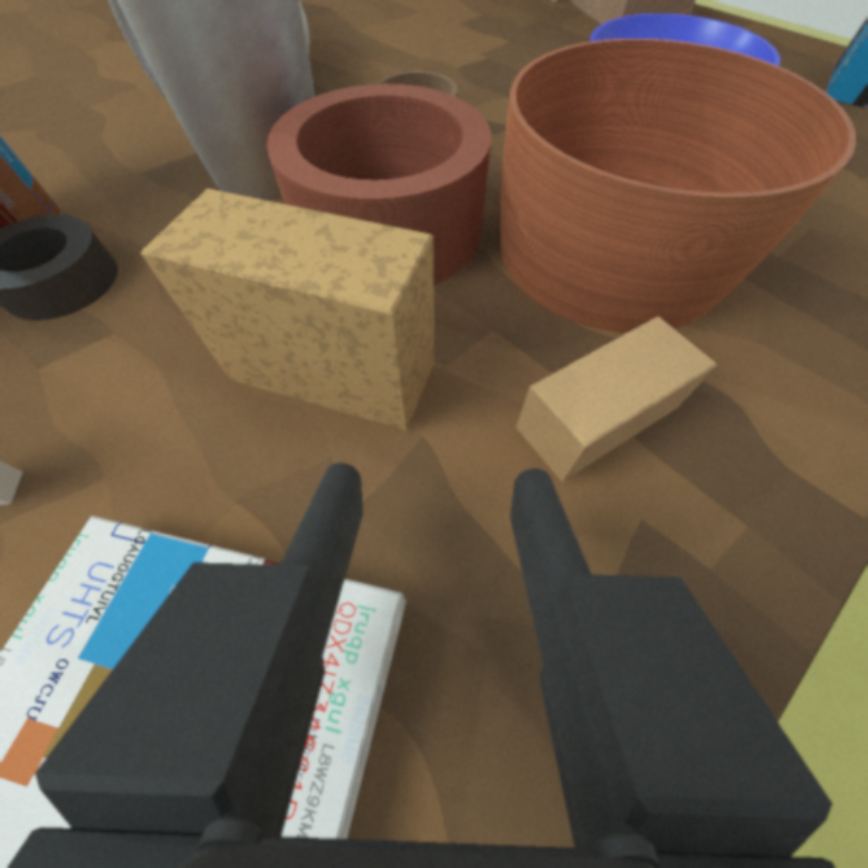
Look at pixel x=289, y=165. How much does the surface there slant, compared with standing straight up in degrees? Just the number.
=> 89
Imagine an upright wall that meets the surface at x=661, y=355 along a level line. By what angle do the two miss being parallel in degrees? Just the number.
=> 90
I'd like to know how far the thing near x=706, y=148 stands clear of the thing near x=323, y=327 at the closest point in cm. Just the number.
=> 5.8
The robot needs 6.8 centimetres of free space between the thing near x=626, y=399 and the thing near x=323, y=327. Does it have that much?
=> No.
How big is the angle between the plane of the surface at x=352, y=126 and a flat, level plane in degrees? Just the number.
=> 90
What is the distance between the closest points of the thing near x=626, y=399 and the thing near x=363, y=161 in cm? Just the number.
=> 8.9
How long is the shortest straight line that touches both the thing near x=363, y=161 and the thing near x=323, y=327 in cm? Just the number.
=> 3.3
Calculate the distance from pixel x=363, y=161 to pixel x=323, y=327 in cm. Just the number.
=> 16.0
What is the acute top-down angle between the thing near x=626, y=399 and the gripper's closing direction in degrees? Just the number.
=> 34
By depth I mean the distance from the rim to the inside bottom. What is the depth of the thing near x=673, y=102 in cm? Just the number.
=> 6.5
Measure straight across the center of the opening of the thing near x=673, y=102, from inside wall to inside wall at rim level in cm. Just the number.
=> 12.4
